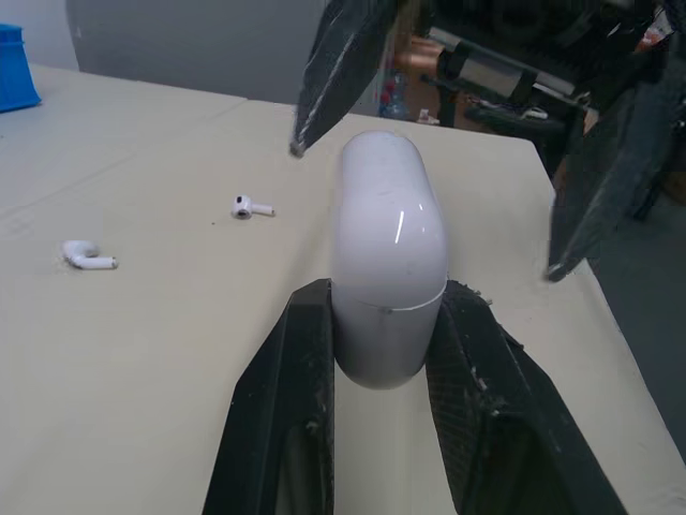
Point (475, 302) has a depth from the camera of 7.6 cm.
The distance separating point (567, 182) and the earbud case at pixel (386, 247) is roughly 6.4 cm.
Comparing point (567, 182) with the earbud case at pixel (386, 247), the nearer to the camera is the earbud case at pixel (386, 247).
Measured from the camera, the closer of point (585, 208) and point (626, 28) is point (585, 208).
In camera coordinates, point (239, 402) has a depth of 6.2 cm.
